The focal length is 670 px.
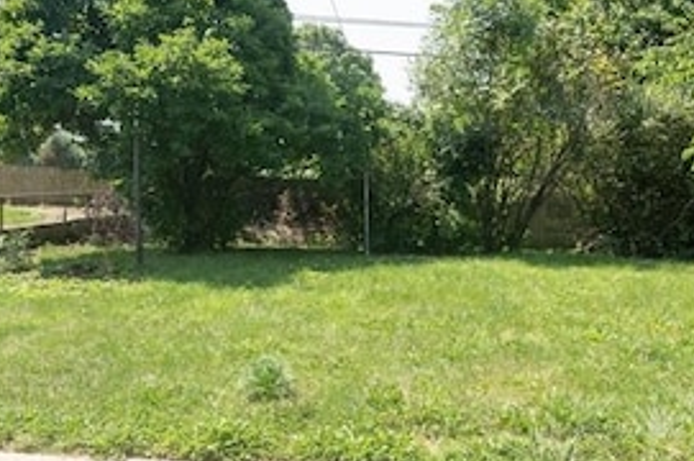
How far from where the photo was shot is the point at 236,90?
32.5 feet

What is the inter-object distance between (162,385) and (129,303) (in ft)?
9.74

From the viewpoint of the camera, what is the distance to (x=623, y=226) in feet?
38.8

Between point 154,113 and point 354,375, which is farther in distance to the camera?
point 154,113

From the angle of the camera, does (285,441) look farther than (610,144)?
No

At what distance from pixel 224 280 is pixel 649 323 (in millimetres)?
5085

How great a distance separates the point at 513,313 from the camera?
6.37 meters

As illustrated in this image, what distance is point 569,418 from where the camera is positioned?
3.59 metres

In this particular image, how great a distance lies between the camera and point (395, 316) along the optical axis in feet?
20.7

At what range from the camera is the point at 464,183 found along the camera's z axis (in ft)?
39.0

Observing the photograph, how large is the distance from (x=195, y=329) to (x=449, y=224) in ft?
22.1

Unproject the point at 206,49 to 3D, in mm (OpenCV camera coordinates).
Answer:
(-1837, -2343, 9835)

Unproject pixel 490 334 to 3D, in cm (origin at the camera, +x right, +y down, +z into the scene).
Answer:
(123, 90, 557)

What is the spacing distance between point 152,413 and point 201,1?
7.94 metres

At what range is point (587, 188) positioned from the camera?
12.0m

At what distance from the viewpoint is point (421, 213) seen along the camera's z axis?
11.8m

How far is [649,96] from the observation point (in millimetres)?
11306

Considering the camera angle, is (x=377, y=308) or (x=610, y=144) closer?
(x=377, y=308)

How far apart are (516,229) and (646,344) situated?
722 centimetres

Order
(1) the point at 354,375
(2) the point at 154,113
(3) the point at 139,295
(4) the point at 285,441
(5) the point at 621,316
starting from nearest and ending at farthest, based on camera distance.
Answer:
1. (4) the point at 285,441
2. (1) the point at 354,375
3. (5) the point at 621,316
4. (3) the point at 139,295
5. (2) the point at 154,113

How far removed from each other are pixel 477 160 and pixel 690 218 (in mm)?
3860

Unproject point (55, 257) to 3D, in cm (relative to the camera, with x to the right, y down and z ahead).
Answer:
(-442, 50, 1088)

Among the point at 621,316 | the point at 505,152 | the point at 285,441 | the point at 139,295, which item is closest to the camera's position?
the point at 285,441
